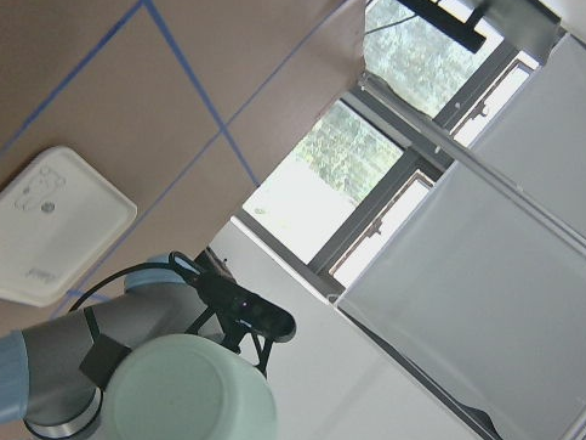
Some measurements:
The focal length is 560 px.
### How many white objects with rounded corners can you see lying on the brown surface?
Just one.

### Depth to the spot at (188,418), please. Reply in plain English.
I'd say 39.0 centimeters.

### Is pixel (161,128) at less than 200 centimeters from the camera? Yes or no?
yes

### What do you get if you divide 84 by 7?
Dividing 84 by 7 gives 12.

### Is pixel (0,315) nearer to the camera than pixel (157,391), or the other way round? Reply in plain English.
Pixel (157,391) is closer.

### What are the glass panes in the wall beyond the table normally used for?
Windows are normally used to let in daylight and give a view outside.

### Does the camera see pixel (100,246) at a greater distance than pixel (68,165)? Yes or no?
yes

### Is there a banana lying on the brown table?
No, there isn't.

